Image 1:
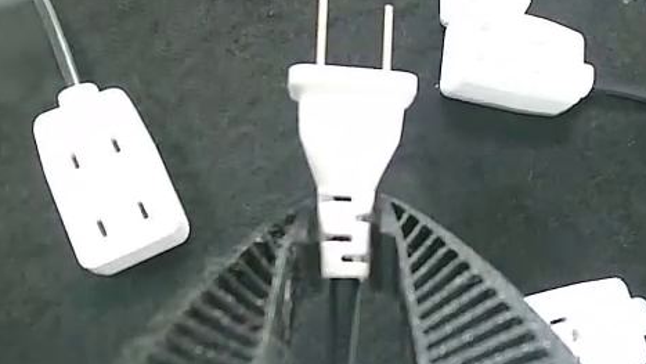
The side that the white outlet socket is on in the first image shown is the left.
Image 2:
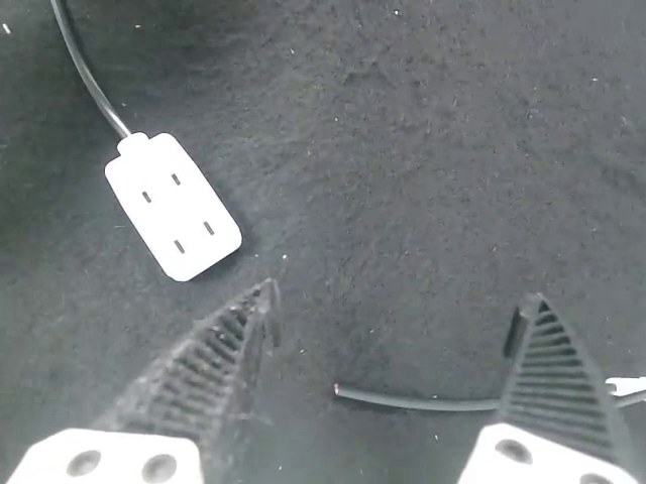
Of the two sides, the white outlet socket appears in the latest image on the left.
